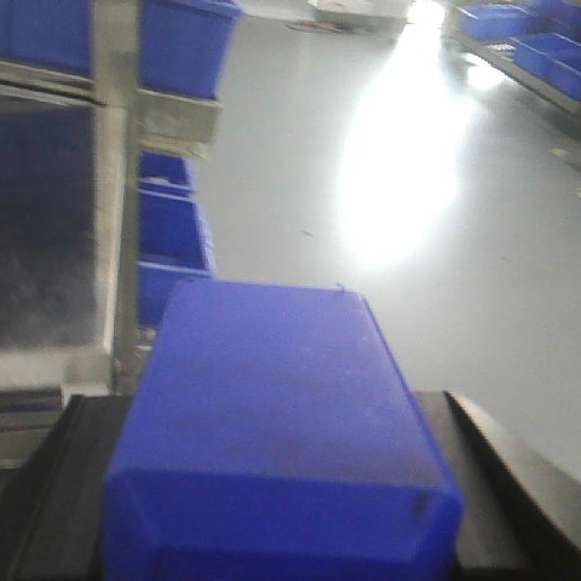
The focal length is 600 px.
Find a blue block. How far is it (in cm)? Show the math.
Location: (277, 459)
Edges: (122, 430), (427, 430)
Size in the image = 427 − 122 = 305 px
True size ≈ 3.9 cm
Depth = focal length × true size ÷ size in the image = 600 × 3.9 ÷ 305 = 7.7 cm
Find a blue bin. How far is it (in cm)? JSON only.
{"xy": [174, 253], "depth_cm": 156.4}
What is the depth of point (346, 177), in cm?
271.7
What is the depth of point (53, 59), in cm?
81.8
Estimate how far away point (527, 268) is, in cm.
220.5
